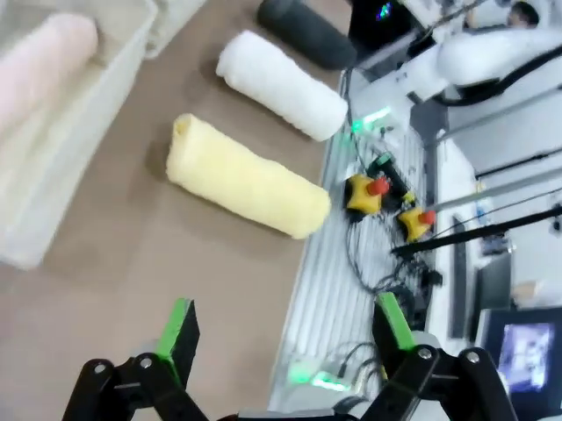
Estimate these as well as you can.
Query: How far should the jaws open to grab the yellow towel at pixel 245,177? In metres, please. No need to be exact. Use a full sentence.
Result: Side to side, the width of the yellow towel at pixel 245,177 is about 0.07 metres.
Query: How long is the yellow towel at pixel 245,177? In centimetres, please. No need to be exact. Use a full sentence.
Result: Lengthwise, the yellow towel at pixel 245,177 comes in at around 21 centimetres.
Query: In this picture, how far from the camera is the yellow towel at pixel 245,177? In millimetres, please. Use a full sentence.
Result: From the lens, the yellow towel at pixel 245,177 is about 359 millimetres away.
